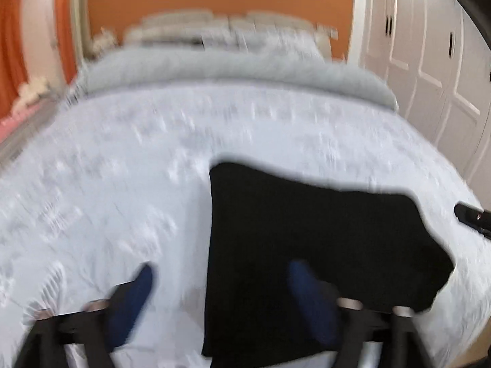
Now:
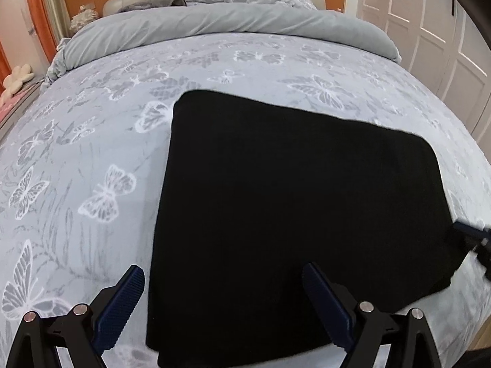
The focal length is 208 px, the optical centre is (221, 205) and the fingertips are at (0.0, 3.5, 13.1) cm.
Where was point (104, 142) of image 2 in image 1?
[138, 182]
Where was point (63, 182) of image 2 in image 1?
[99, 215]
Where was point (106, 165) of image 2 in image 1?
[144, 206]
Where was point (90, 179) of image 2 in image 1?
[128, 216]
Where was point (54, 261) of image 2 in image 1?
[94, 288]
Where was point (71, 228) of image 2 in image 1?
[112, 260]
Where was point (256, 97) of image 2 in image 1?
[273, 158]
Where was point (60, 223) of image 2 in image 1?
[99, 253]
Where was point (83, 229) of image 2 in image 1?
[125, 262]
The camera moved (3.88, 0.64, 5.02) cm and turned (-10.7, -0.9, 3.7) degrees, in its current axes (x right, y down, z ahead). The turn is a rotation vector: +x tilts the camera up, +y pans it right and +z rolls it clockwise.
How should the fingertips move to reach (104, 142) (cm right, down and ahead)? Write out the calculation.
In image 1: (138, 182)
Lens distortion: too large to triangulate
Depth: about 25.8 cm
Right of the camera: about -17.2 cm
Down from the camera: about -9.2 cm
Offset = (right, down, depth) - fingertips = (-17.2, -9.2, 25.8) - (0.0, 3.5, 13.1) = (-17.2, -12.7, 12.7) cm
Between the fingers? no
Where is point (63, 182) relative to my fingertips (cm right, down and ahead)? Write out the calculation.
In image 1: (99, 215)
Lens distortion: too large to triangulate
Depth: about 22.5 cm
Right of the camera: about -21.9 cm
Down from the camera: about -3.3 cm
Offset = (right, down, depth) - fingertips = (-21.9, -3.3, 22.5) - (0.0, 3.5, 13.1) = (-21.9, -6.8, 9.4) cm
Between the fingers? no
